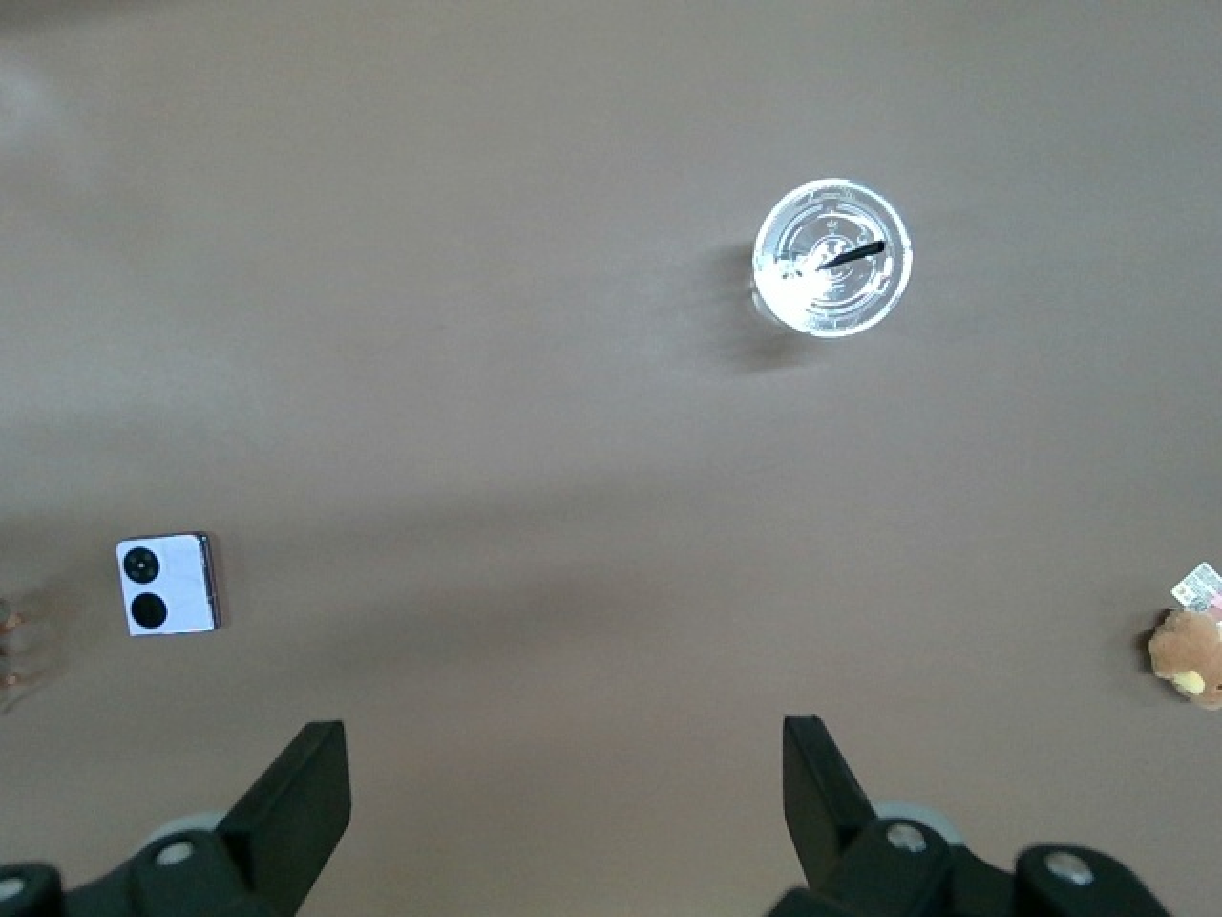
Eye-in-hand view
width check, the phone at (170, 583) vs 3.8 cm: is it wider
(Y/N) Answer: Y
